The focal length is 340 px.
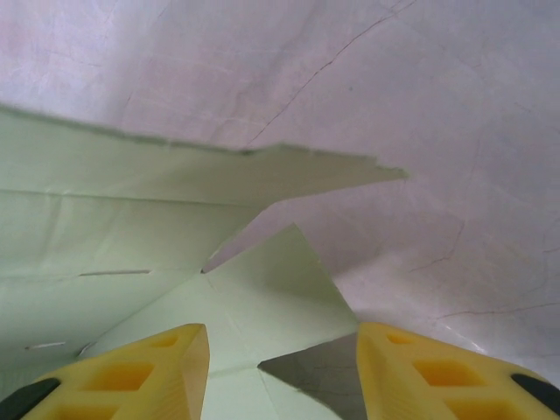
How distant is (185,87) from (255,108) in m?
0.041

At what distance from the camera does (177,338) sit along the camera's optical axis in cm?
8.1

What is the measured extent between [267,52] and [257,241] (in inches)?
2.84

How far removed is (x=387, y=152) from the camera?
4.18 inches

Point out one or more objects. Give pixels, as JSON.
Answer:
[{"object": "longer green panel", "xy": [132, 220]}]

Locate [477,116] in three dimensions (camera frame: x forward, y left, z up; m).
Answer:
(0.091, -0.054, 0.025)

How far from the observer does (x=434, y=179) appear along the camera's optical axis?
100 millimetres

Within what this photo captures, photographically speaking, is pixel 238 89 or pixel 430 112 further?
pixel 238 89

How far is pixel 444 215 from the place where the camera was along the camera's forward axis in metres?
0.099

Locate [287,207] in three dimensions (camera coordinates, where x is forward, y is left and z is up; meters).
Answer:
(0.130, -0.004, 0.001)

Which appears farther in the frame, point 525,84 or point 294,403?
point 294,403

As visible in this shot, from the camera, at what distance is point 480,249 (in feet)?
0.313

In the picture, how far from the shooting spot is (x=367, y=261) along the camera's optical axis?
11.5 centimetres

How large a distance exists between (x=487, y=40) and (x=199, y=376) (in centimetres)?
11.3

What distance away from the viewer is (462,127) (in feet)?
0.308

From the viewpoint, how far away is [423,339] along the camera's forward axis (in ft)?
0.254

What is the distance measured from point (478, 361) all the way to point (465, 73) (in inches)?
2.83

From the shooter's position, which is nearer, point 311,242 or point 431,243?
point 431,243
